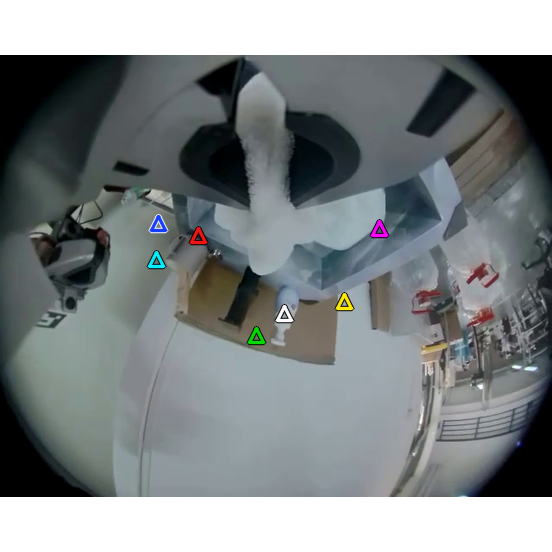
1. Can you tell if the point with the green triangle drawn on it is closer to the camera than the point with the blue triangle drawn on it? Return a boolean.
true
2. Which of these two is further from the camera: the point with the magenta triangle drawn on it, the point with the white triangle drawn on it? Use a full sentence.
Measured from the camera, the farther of the point with the magenta triangle drawn on it and the point with the white triangle drawn on it is the point with the white triangle drawn on it.
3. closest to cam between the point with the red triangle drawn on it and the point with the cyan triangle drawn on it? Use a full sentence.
Comparing the point with the red triangle drawn on it and the point with the cyan triangle drawn on it, the smaller distance from the camera belongs to the point with the red triangle drawn on it.
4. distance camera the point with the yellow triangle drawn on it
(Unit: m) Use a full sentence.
The distance from the camera to the point with the yellow triangle drawn on it is 0.657 m.
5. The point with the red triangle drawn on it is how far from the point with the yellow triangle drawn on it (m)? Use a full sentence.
Measured in 3D, the distance from the point with the yellow triangle drawn on it to the point with the red triangle drawn on it is 0.722 m.
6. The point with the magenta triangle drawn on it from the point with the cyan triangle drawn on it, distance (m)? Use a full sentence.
Measured in 3D, the distance from the point with the magenta triangle drawn on it to the point with the cyan triangle drawn on it is 0.868 m.
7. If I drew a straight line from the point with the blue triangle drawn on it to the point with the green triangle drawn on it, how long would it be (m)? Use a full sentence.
The point with the blue triangle drawn on it and the point with the green triangle drawn on it sit about 0.810 m from each other.
